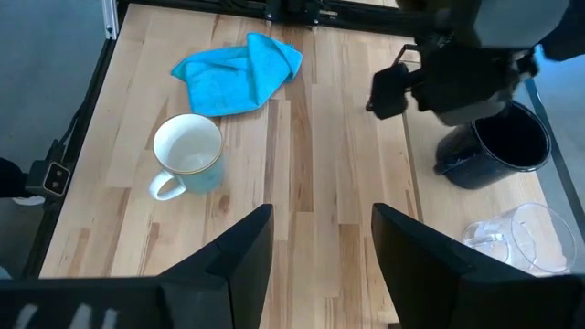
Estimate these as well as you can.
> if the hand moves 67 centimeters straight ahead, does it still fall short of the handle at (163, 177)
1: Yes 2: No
2: No
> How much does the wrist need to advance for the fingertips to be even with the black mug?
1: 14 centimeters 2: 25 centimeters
2: 25 centimeters
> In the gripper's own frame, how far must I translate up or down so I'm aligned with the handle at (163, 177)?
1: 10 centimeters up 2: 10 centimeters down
2: 10 centimeters down
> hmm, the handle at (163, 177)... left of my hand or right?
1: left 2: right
1: left
